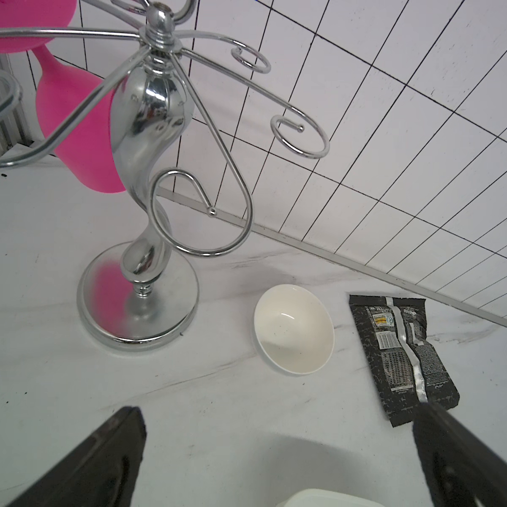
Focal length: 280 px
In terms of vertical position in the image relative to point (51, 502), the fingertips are further up.
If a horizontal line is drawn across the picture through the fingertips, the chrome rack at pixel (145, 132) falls above it.
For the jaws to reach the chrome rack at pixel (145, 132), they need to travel 0.086m left, 0.071m up and 0.147m forward.
